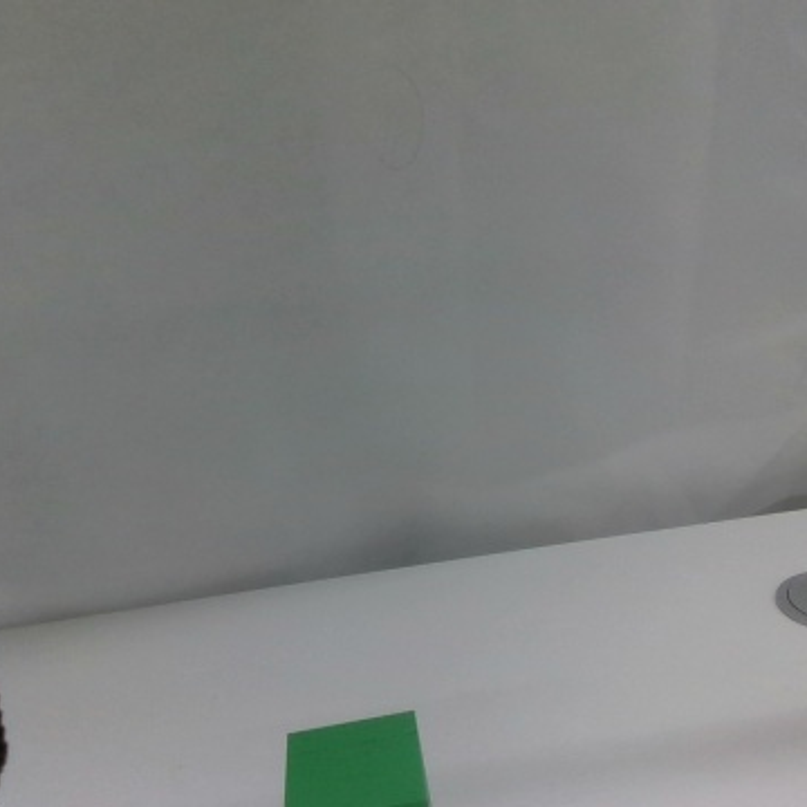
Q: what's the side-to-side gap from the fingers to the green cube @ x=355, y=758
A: 0.015 metres left
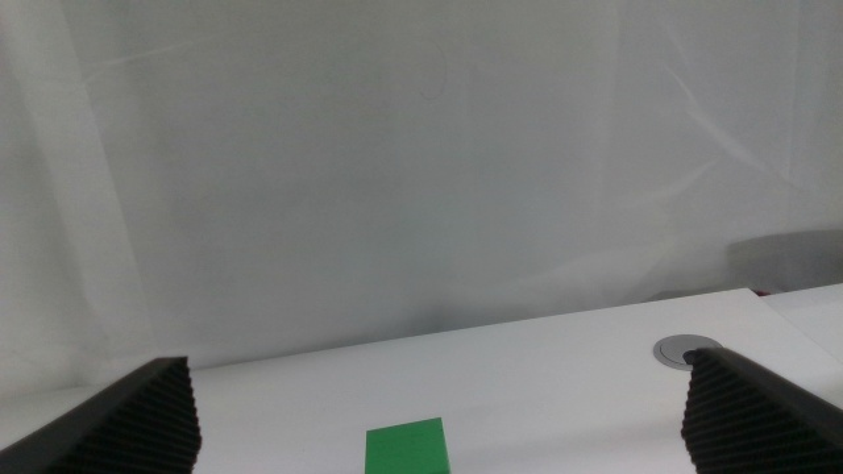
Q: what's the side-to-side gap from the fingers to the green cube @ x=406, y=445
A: 0.015 metres left
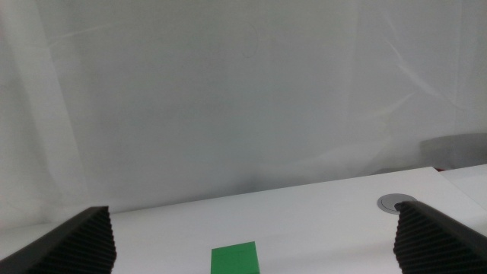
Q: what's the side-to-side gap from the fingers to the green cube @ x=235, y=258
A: 0.015 metres left
